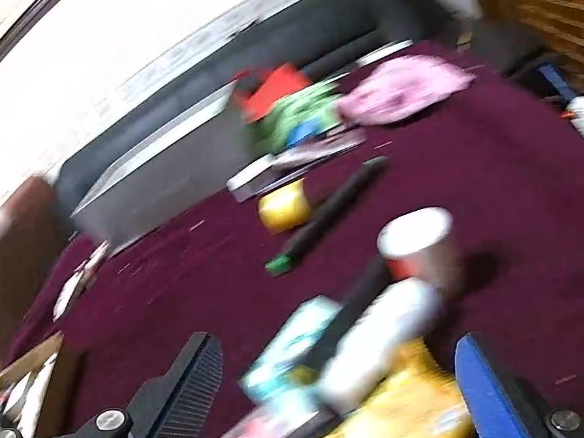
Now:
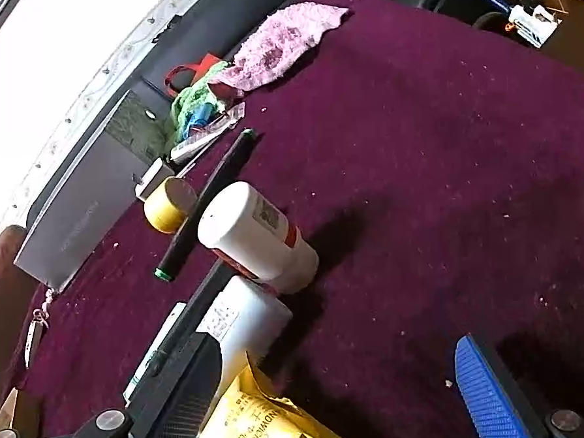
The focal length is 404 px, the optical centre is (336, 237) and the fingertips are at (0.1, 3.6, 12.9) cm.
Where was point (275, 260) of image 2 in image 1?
[447, 275]
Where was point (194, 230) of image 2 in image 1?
[318, 236]
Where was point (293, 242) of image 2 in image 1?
[459, 264]
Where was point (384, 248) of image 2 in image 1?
[514, 284]
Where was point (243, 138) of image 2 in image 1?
[372, 165]
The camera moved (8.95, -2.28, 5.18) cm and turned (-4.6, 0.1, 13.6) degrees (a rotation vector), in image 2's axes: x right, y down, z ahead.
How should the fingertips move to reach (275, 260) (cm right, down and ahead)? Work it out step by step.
In image 1: (447, 275)
Lens distortion: small
Without the rotation = (447, 275) rotated by (4.6, -0.1, -13.6) degrees = (448, 216)
Parallax in x = 448 − 275 = 173 px
Pixels from centre = 448 − 336 = 112 px
Depth = (focal length × move right − pixels from centre × move ahead) ÷ parallax = (404 × 8.95 − 112 × 5.18) ÷ 173 = (3615.8 − 580.16) ÷ 173 = 3035.64 ÷ 173 = 17.5 cm
Right of the camera = (x − centre x) × depth ÷ focal length = (275 − 336) × 17.5 ÷ 404 = -2.6 cm
Down from the camera = (y − centre y) × depth ÷ focal length = (260 − 237) × 17.5 ÷ 404 = 1.0 cm
From the fingertips = (right, down, depth) − fingertips = (-2.6, 1.0, 17.5) − (0.1, 3.6, 12.9) = (-2.7, -2.6, 4.6) cm
Between the fingers? no
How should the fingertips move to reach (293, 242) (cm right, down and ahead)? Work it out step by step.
In image 1: (459, 264)
Lens distortion: small
Without the rotation = (459, 264) rotated by (4.6, -0.1, -13.6) degrees = (457, 202)
Parallax in x = 457 − 293 = 164 px
Pixels from centre = 457 − 336 = 121 px
Depth = (focal length × move right − pixels from centre × move ahead) ÷ parallax = (404 × 8.95 − 121 × 5.18) ÷ 164 = (3615.8 − 626.78) ÷ 164 = 2989.02 ÷ 164 = 18.2 cm
Right of the camera = (x − centre x) × depth ÷ focal length = (293 − 336) × 18.2 ÷ 404 = -1.9 cm
Down from the camera = (y − centre y) × depth ÷ focal length = (242 − 237) × 18.2 ÷ 404 = 0.2 cm
From the fingertips = (right, down, depth) − fingertips = (-1.9, 0.2, 18.2) − (0.1, 3.6, 12.9) = (-2.0, -3.4, 5.3) cm
Between the fingers? no
